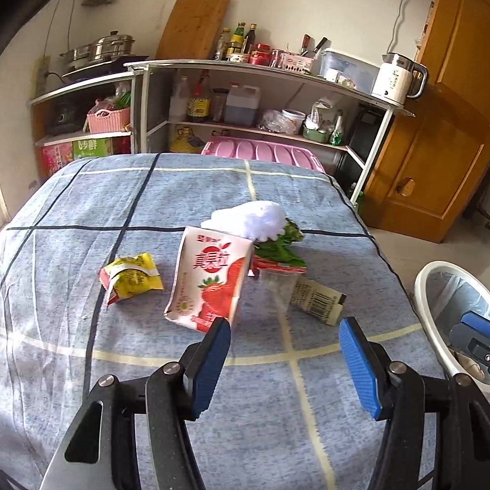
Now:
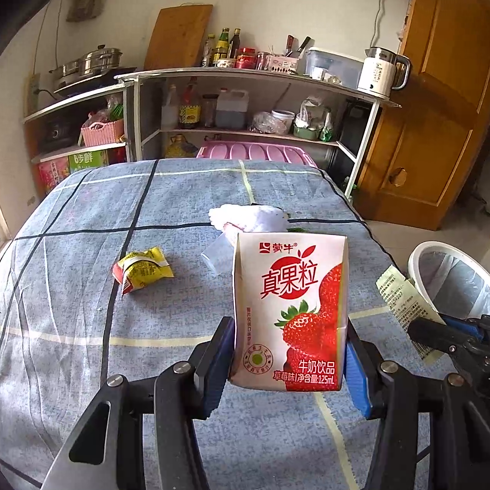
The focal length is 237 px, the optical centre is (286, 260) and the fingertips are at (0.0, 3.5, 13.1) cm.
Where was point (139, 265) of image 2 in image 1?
[126, 274]
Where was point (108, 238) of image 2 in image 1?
[98, 237]
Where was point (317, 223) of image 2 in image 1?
[323, 235]
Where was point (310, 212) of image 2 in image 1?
[316, 222]
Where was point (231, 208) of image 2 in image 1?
[229, 212]
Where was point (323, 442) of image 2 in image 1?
[312, 478]
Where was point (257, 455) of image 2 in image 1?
[243, 488]
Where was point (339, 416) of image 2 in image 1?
[332, 452]
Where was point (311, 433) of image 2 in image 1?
[301, 469]
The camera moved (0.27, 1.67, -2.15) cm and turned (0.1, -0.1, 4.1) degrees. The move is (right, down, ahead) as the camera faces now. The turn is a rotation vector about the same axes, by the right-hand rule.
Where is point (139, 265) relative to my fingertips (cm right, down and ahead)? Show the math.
Match in image 1: (126, 274)
Lens distortion: too large to triangulate
Estimated depth ≈ 18.3 cm
Right of the camera ≈ -13.3 cm
Down from the camera ≈ 0.5 cm
Offset = (right, down, depth) - fingertips = (-13.3, 0.5, 18.3) - (0.0, 3.5, 13.1) = (-13.3, -3.0, 5.2) cm
Between the fingers? no
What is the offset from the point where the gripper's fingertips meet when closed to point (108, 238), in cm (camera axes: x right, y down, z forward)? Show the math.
Match in image 1: (98, 237)
Lens distortion: too large to triangulate
Estimated depth ≈ 23.0 cm
Right of the camera ≈ -22.0 cm
Down from the camera ≈ -2.7 cm
Offset = (right, down, depth) - fingertips = (-22.0, -2.7, 23.0) - (0.0, 3.5, 13.1) = (-22.0, -6.2, 9.9) cm
Between the fingers? no
